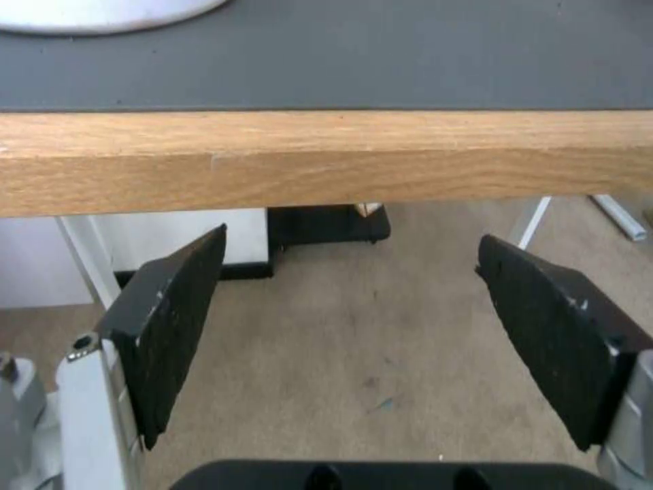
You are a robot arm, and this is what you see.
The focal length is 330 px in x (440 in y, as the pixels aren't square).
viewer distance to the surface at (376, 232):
1241 mm
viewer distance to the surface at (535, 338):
94 mm
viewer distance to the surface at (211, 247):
116 mm
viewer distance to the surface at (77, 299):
1024 mm
